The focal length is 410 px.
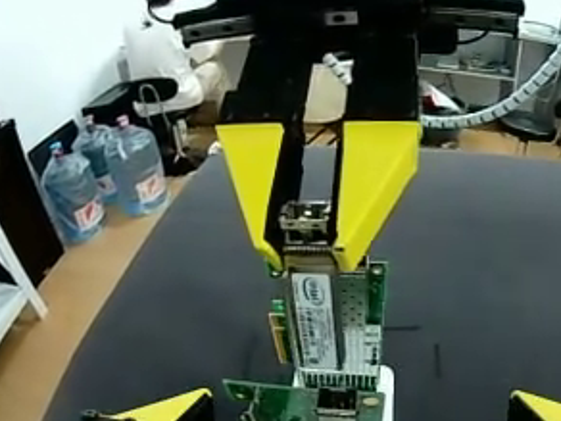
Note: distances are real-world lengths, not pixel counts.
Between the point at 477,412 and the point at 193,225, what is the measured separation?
1.289 ft

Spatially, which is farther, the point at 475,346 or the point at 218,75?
the point at 218,75

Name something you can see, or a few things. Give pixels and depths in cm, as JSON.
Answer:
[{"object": "silver module", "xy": [306, 227], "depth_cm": 12.3}]

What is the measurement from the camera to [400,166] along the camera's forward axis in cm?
12.4

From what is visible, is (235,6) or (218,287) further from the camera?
(218,287)

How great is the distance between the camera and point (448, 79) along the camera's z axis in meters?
2.47

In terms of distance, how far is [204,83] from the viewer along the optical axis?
2.26 meters

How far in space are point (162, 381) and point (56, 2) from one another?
8.077 feet

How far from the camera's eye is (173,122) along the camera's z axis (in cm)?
223.2

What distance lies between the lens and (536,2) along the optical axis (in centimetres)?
215.5

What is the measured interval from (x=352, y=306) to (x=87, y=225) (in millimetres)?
1934

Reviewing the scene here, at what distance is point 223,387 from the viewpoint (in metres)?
0.31

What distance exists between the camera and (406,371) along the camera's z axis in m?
0.30

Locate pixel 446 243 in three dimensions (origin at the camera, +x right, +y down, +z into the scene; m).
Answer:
(0.187, 0.036, 0.429)

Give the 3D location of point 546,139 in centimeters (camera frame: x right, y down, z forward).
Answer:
(124.5, -37.4, 161.0)

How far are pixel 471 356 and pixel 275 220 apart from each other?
26.4 cm

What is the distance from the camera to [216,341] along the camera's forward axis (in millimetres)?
357

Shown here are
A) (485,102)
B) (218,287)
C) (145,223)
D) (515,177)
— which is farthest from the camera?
(485,102)
